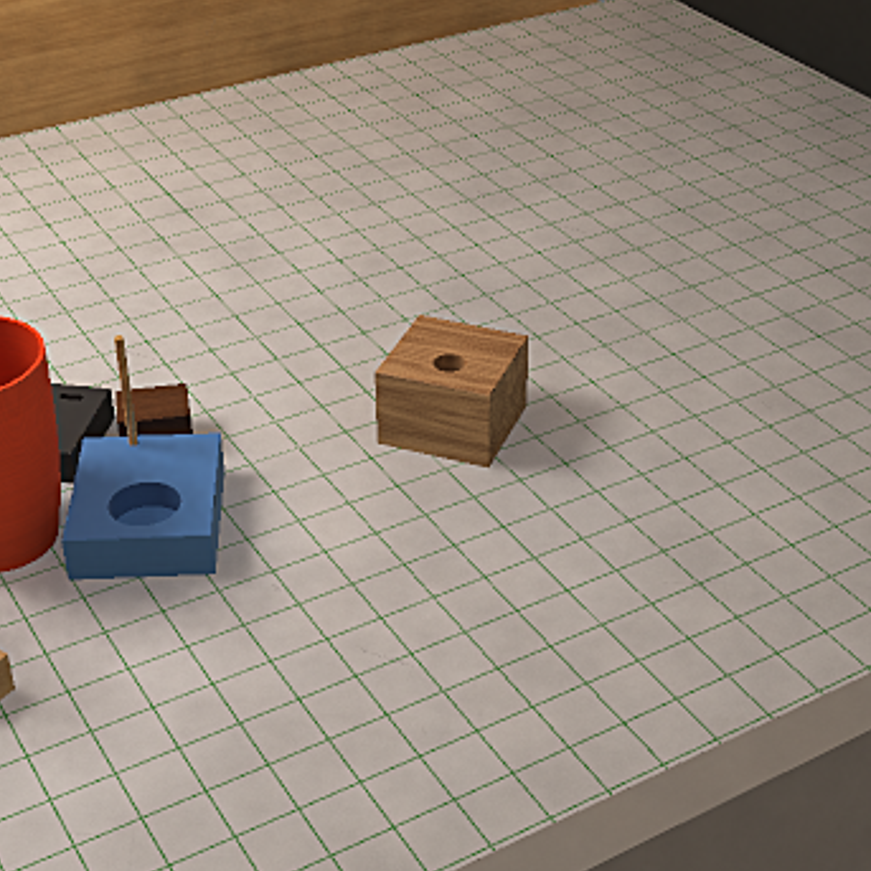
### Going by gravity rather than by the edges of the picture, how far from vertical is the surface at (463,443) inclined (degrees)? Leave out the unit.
0

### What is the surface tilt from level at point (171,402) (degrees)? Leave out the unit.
1

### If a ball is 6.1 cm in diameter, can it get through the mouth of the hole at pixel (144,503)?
no

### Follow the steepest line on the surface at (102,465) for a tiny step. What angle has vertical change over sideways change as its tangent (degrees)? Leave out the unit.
0

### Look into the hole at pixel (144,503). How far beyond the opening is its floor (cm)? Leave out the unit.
1.6

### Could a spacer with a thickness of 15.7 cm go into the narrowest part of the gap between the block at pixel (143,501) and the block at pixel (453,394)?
no

